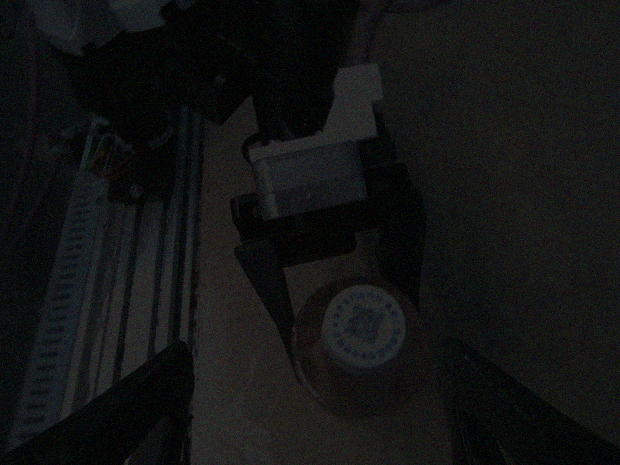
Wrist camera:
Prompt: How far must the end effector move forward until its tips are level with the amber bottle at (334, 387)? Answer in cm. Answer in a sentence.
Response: The axial distance from the jaws to the amber bottle at (334, 387) is 4.4 centimeters.

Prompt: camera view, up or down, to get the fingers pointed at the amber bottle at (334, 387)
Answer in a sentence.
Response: Judging by the wrist camera, the tool tip reaches alignment with the amber bottle at (334, 387) by moving down.

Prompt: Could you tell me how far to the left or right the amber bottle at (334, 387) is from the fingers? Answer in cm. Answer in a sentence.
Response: The lateral shift required before the jaws line up with the amber bottle at (334, 387) is 0.8 centimeters right.

